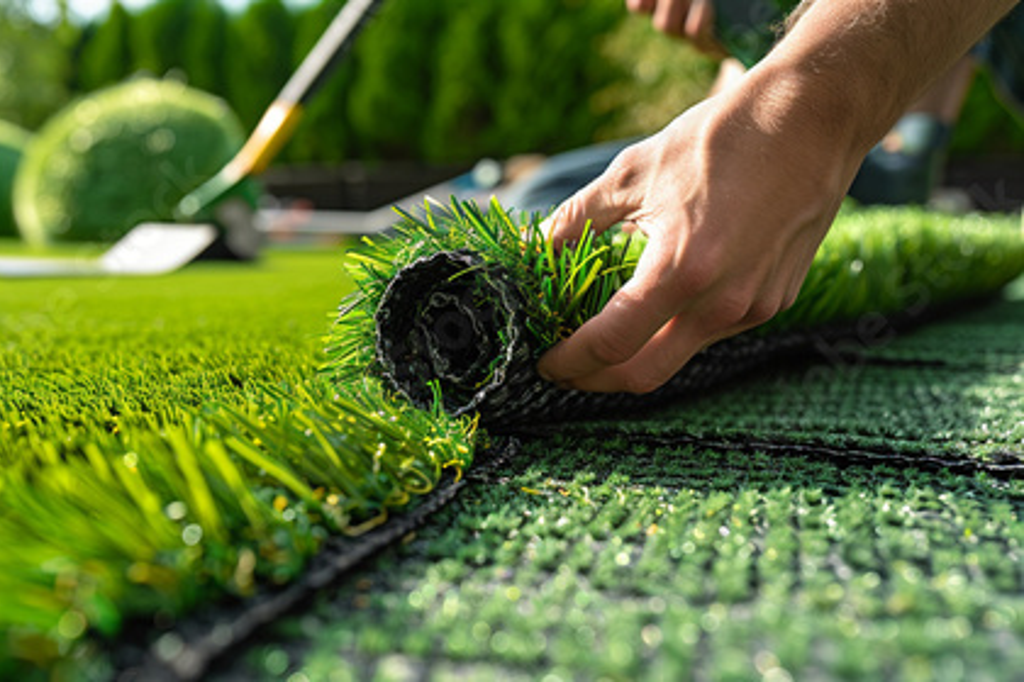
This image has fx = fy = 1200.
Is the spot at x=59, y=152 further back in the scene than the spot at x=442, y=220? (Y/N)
Y
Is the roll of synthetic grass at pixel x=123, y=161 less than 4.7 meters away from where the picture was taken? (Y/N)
Y
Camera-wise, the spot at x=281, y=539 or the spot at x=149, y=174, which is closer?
The spot at x=281, y=539
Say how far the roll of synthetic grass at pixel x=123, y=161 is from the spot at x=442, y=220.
2.12 meters
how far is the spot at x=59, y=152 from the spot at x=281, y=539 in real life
2.39 meters
